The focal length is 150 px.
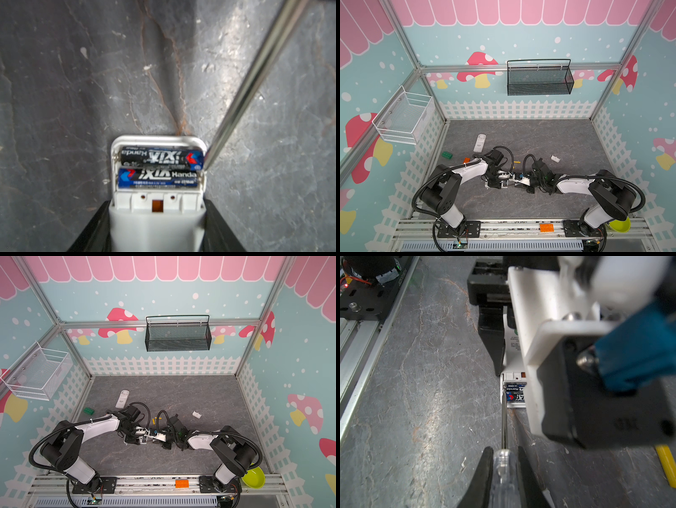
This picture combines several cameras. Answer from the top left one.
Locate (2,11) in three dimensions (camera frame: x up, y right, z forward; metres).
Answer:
(0.055, -0.085, 0.070)

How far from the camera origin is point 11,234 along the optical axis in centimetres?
9.4

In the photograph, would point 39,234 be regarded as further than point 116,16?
Yes

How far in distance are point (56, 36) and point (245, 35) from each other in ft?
0.327

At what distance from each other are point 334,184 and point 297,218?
0.100ft

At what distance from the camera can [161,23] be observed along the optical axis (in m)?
0.077

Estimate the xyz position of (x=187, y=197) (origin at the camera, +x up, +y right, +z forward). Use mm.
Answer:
(-35, 10, 80)

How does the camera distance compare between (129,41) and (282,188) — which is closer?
(129,41)

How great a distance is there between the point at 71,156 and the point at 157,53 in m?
0.076

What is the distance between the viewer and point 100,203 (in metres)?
0.094

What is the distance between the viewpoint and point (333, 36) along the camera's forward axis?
0.281 feet

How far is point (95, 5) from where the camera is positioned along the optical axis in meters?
0.073

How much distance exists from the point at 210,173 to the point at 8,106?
0.408 feet

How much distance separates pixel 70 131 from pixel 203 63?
84 mm

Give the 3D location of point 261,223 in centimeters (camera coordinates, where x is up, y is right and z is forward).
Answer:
(-6.1, 6.2, 10.5)

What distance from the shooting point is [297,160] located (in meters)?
0.098

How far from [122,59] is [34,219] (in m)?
0.113

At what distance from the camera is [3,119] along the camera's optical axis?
0.080 meters

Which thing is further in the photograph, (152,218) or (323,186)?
(323,186)

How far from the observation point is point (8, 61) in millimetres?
74

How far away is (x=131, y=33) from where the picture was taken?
0.077 m
